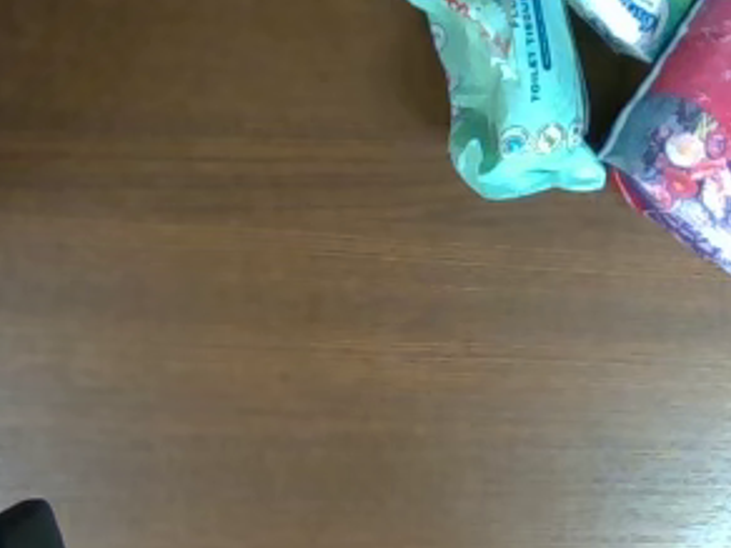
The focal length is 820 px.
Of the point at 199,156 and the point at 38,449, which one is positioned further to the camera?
the point at 38,449

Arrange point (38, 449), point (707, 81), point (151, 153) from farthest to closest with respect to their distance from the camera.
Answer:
point (38, 449), point (151, 153), point (707, 81)

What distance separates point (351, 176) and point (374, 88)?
0.130ft

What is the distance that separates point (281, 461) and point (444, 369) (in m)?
0.087

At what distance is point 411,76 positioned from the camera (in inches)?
13.95

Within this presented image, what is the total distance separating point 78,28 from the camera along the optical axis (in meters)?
0.350

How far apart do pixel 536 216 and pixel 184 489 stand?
0.206 m

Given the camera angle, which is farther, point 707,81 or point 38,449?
point 38,449

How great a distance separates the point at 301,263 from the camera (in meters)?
0.370

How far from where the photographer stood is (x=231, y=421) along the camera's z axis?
385 millimetres

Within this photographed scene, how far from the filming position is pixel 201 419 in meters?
0.384

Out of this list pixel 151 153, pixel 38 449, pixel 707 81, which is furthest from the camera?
pixel 38 449

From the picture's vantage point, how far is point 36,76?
354 mm

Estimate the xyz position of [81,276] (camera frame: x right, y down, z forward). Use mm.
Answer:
(-121, 1, 371)

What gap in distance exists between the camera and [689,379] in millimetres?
383

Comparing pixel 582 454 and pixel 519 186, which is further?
pixel 582 454

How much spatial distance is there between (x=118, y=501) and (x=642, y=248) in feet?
0.882

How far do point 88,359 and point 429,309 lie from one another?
15.2 centimetres

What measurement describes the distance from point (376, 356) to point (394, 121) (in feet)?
0.353

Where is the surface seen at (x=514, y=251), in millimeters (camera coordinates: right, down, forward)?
(69, -10, 370)

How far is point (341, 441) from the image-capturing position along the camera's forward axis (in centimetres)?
38.7

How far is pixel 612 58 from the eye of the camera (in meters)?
0.351

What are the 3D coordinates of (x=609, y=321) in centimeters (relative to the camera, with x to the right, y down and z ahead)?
(11.7, 2.3, 37.7)
